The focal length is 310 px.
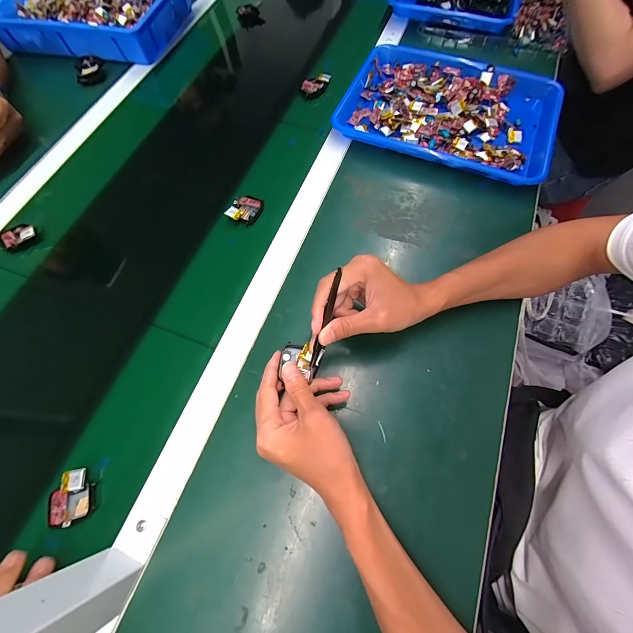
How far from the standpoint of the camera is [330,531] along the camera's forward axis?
30.5cm

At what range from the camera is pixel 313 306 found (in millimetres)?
306

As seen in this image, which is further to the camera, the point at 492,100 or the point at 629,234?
the point at 492,100

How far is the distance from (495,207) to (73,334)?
3.253 ft

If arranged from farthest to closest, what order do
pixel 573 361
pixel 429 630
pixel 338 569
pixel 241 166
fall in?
pixel 241 166 → pixel 573 361 → pixel 338 569 → pixel 429 630

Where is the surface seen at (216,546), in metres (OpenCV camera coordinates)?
(-0.097, 0.224, 0.304)

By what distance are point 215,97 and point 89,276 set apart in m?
0.90

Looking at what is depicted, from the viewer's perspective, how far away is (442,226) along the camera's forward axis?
44.7 centimetres

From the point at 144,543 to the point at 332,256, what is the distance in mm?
382

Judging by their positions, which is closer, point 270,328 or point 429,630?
point 429,630

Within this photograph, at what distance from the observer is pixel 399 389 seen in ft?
1.18

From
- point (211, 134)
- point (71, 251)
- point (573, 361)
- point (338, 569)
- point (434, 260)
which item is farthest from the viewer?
point (211, 134)

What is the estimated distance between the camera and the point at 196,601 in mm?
290

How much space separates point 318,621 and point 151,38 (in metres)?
0.93

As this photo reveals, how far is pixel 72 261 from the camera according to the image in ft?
2.97

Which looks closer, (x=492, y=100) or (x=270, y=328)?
(x=270, y=328)

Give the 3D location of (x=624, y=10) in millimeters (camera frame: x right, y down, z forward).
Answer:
(476, -472, 482)

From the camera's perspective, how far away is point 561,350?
0.67 m

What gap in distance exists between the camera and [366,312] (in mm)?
311

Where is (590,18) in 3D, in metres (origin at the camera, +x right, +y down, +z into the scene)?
(0.430, -0.468, 0.489)

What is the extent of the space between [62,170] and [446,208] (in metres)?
0.70

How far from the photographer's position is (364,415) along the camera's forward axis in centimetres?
34.8

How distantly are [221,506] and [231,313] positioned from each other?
214mm
